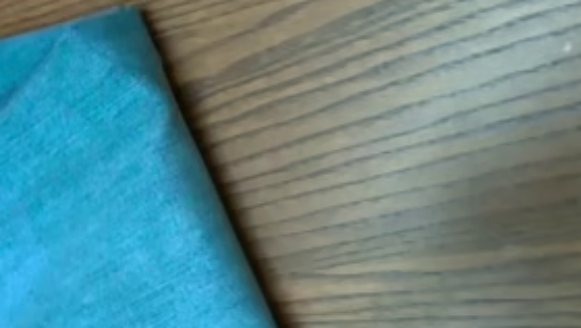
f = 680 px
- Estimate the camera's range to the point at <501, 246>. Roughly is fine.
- around 28 cm
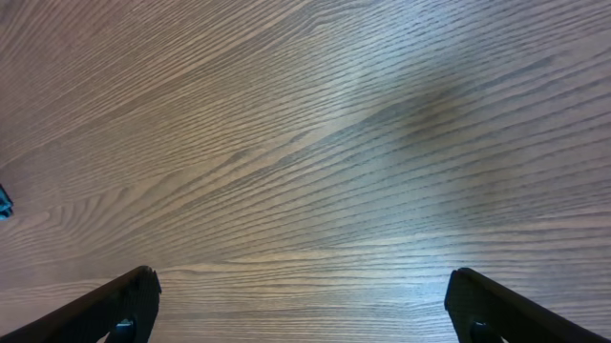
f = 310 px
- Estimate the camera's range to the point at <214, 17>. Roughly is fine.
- around 29 cm
